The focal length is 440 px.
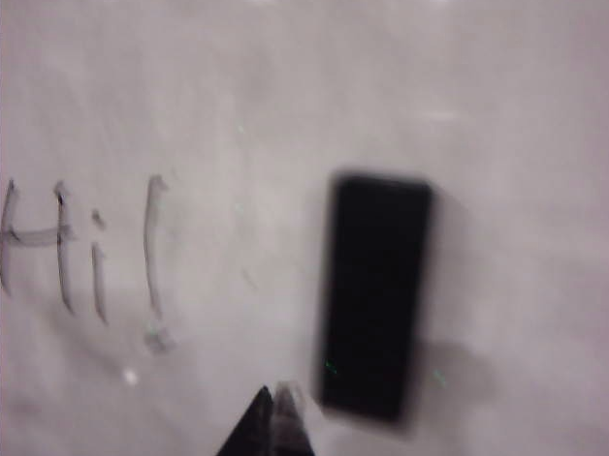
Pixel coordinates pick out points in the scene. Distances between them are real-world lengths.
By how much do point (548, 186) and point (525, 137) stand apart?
0.084ft

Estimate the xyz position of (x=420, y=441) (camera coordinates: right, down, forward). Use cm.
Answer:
(6.8, 12.5, 25.9)

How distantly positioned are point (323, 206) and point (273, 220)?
0.104 feet

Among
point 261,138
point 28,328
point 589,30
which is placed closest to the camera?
point 589,30

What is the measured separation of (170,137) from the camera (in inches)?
10.49

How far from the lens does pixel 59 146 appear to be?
294mm

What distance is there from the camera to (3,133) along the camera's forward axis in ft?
1.00

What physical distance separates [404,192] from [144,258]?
0.573 ft

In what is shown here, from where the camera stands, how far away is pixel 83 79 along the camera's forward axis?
276 millimetres

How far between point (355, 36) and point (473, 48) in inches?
2.24

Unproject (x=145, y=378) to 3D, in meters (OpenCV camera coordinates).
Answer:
(-0.112, 0.106, 0.315)

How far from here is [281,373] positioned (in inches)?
10.99

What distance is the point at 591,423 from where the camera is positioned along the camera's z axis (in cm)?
22.6

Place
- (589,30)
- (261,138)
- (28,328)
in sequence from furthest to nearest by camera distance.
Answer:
(28,328)
(261,138)
(589,30)

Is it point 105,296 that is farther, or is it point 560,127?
point 105,296

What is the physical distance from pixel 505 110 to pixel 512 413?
159 mm

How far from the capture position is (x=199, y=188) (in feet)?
0.88

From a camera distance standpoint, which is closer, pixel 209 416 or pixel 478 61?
pixel 478 61

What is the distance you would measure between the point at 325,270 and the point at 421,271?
2.13 inches

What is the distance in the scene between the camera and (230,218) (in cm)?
26.6

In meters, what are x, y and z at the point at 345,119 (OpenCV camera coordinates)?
(0.022, -0.057, 0.231)

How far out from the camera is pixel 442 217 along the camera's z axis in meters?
0.23
